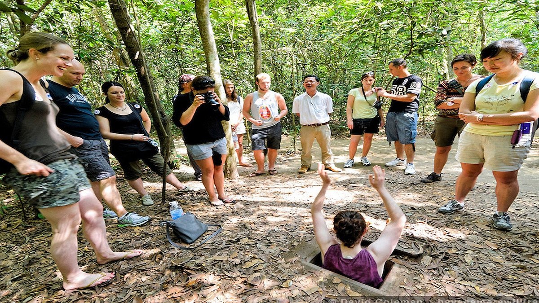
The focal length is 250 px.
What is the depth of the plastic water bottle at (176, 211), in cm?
299.0
